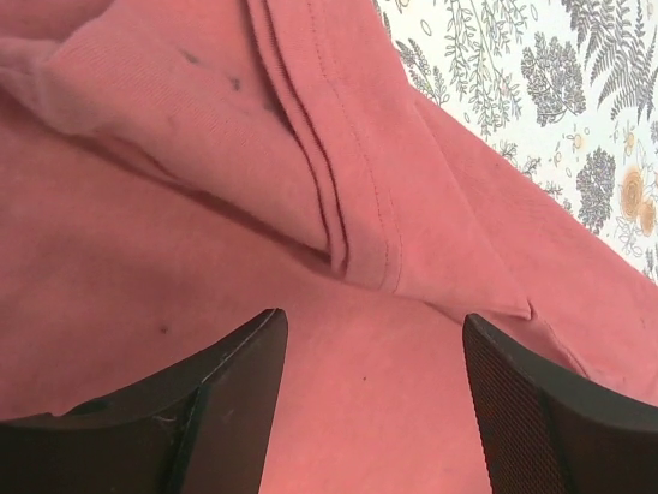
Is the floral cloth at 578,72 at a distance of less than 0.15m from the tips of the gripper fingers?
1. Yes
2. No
2
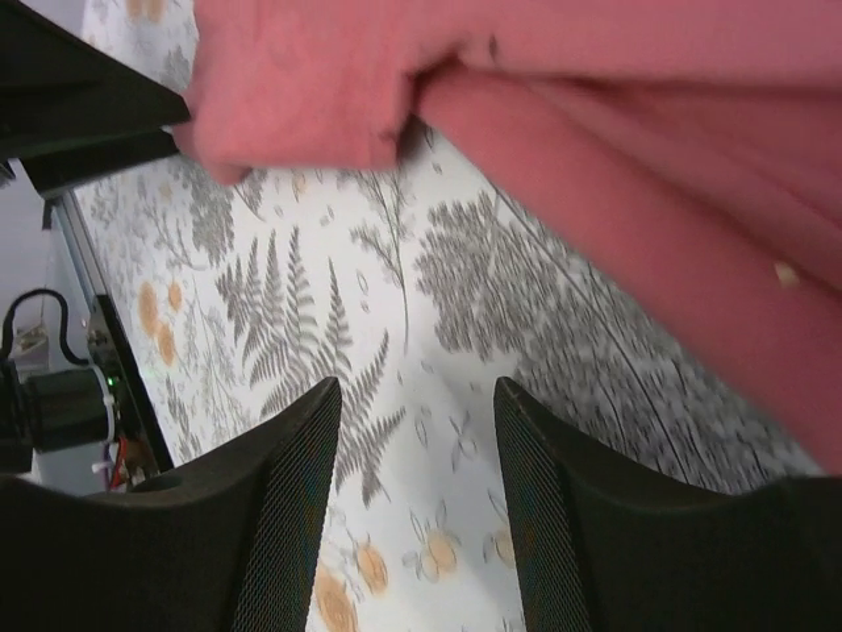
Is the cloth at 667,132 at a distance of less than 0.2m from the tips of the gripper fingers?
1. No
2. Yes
2
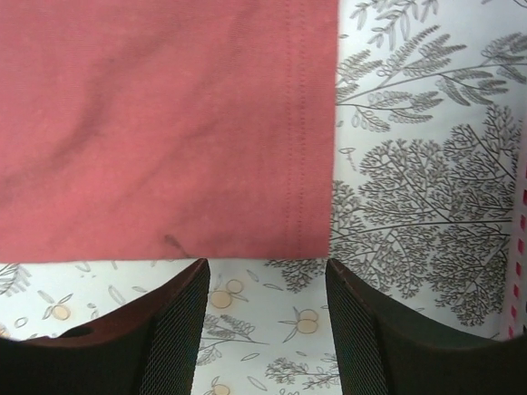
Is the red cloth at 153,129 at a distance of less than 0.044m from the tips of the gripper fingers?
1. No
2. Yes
1
